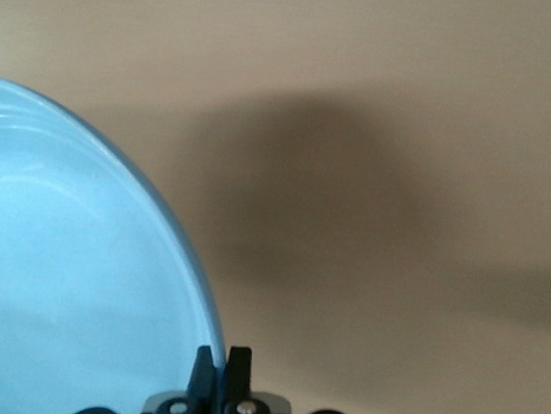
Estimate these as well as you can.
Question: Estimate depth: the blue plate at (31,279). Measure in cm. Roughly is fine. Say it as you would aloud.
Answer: twenty centimetres

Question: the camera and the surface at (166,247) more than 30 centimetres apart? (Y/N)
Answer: N

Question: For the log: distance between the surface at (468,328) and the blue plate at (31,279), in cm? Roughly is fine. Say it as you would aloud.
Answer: twenty-two centimetres

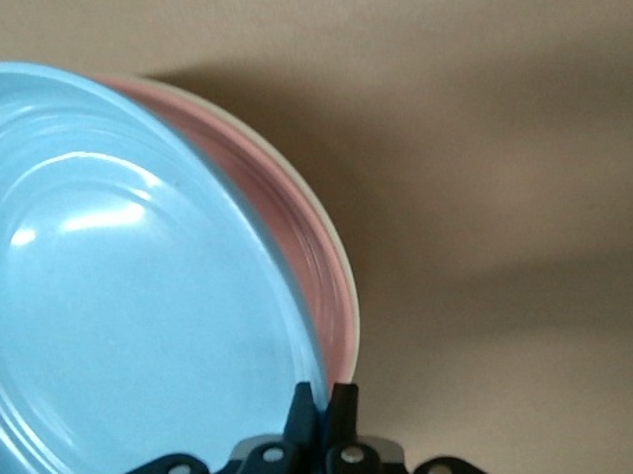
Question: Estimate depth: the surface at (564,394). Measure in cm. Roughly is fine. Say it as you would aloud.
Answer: twenty-three centimetres

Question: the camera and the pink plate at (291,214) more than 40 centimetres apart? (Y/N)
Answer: N

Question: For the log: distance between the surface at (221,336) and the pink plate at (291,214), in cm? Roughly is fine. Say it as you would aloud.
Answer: five centimetres

